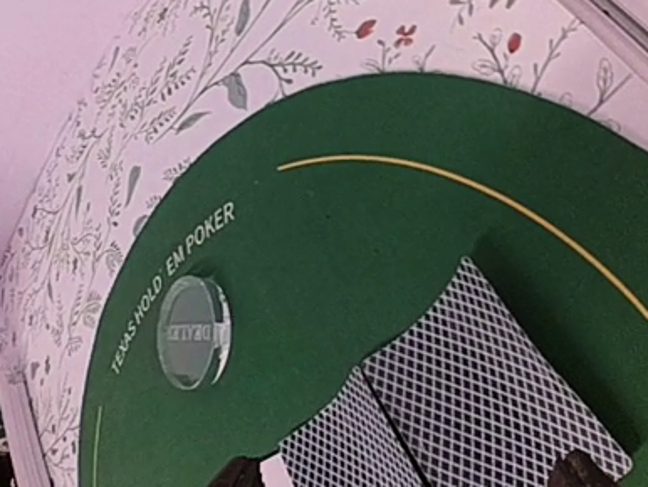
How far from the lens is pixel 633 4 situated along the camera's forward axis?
17.6cm

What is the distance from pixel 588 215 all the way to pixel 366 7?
0.149m

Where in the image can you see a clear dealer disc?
(190, 333)

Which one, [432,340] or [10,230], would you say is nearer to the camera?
[432,340]

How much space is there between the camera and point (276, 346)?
0.253 meters

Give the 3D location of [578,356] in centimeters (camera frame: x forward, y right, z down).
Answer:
(15.6, 7.4, 3.5)

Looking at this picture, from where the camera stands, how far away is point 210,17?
1.189 ft

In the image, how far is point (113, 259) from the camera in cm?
40.4

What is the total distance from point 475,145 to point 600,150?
4.7 cm

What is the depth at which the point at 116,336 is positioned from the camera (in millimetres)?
376

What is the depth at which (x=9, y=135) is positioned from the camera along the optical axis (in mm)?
549

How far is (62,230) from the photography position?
506 millimetres

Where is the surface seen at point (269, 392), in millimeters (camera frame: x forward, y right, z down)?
(251, -25, 66)

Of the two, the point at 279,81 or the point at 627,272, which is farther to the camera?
the point at 279,81

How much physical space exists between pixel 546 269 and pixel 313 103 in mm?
141

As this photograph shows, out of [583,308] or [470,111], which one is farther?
[470,111]

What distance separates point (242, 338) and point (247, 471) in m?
0.180

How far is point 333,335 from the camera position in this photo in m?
0.228
